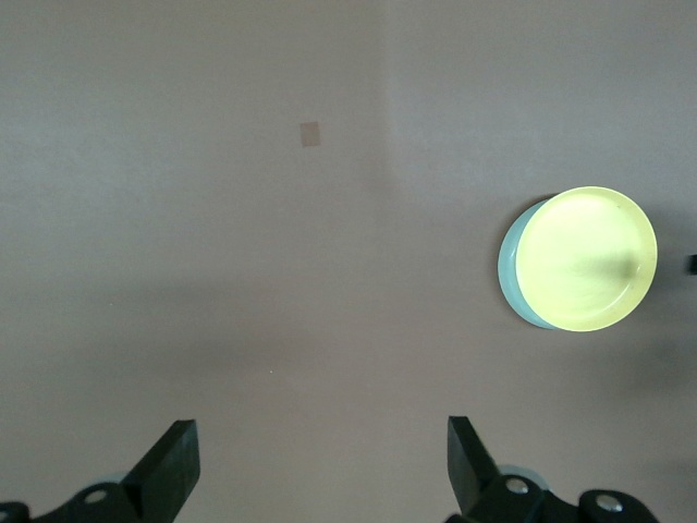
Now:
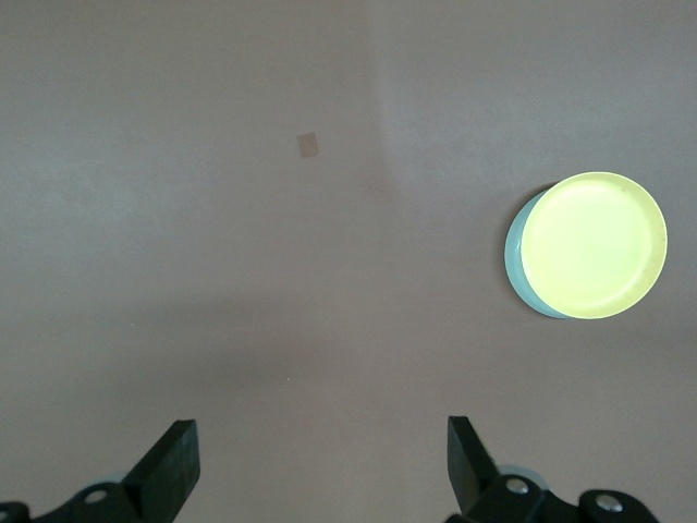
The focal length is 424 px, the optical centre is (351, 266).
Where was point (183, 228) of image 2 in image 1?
[173, 208]
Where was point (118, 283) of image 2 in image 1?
[99, 261]
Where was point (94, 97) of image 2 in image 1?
[86, 62]
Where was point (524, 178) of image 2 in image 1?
[524, 186]
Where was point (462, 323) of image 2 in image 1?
[450, 326]
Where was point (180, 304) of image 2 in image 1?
[164, 287]
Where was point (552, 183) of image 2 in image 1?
[551, 194]
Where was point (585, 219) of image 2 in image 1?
[580, 232]
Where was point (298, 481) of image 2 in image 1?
[273, 474]
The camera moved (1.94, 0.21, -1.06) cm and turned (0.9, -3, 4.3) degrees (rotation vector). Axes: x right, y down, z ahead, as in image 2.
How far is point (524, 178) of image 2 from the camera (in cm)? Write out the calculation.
Same point in image 1: (524, 186)
Lens distortion: small
Without the rotation = (524, 186) rotated by (-0.9, 3, -4.3) degrees = (543, 177)
Parallax in x = 543 − 524 = 19 px
Pixels from centre = 543 − 351 = 192 px
Depth = (focal length × move right − pixels from centre × move ahead) / parallax = (424 × 1.94 − 192 × (-1.06)) / 19 = (822.56 − (-203.52)) / 19 = 1026.08 / 19 = 54.0 cm
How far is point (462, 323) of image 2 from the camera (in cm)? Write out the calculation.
Same point in image 1: (450, 326)
Lens distortion: small
Without the rotation = (450, 326) rotated by (-0.9, 3, -4.3) degrees = (479, 325)
Parallax in x = 479 − 462 = 17 px
Pixels from centre = 479 − 351 = 128 px
Depth = (focal length × move right − pixels from centre × move ahead) / parallax = (424 × 1.94 − 128 × (-1.06)) / 17 = (822.56 − (-135.68)) / 17 = 958.24 / 17 = 56.4 cm
